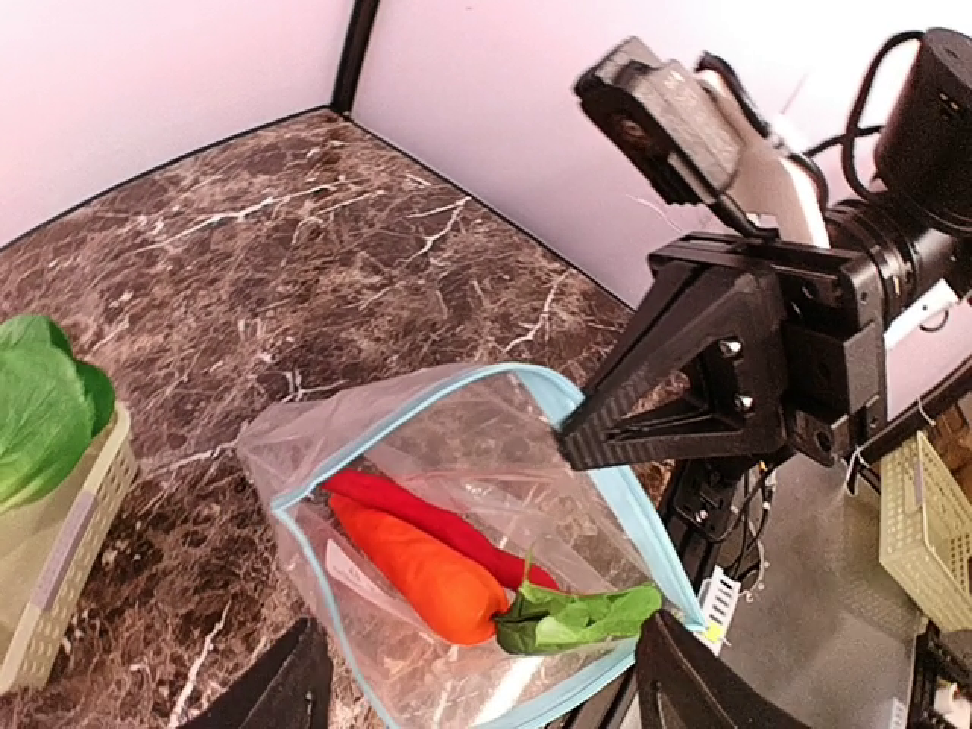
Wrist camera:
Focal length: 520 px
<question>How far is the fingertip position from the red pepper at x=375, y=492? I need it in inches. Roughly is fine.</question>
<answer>10 in</answer>
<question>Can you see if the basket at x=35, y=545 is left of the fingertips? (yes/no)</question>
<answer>yes</answer>
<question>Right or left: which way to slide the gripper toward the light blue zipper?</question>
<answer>right</answer>
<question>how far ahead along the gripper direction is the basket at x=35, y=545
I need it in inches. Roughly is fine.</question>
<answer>5 in</answer>
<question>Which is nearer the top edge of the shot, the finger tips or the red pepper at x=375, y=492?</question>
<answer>the red pepper at x=375, y=492</answer>
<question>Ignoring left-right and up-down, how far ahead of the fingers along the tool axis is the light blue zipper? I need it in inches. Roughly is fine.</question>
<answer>3 in</answer>
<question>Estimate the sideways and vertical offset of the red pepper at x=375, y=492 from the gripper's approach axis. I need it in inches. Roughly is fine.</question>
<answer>3 in to the left, 5 in down</answer>
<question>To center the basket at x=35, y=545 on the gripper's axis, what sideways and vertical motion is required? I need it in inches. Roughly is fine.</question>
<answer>13 in to the left, 6 in down</answer>
